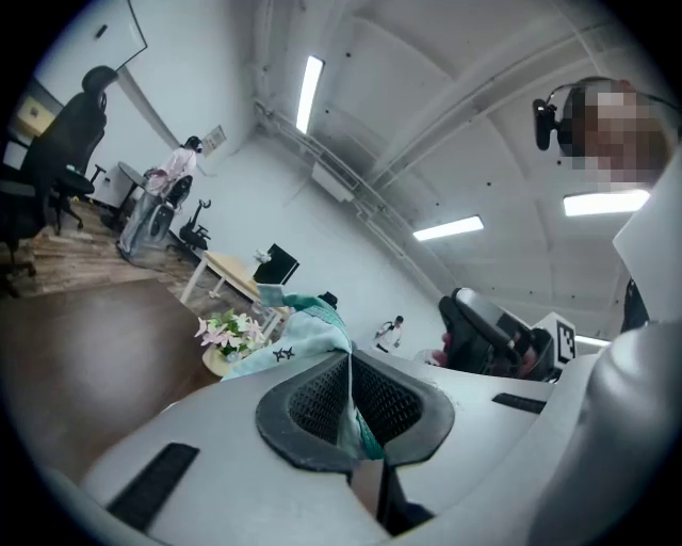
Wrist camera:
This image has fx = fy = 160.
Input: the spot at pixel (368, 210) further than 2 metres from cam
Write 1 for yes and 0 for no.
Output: 1
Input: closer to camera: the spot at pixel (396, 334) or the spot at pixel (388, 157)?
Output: spot at pixel (388, 157)
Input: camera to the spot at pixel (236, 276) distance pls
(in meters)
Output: 1.38
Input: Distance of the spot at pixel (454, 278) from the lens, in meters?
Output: 3.41
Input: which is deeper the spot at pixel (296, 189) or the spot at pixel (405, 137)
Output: spot at pixel (296, 189)
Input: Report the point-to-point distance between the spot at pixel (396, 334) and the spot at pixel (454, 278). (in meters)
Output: 1.97
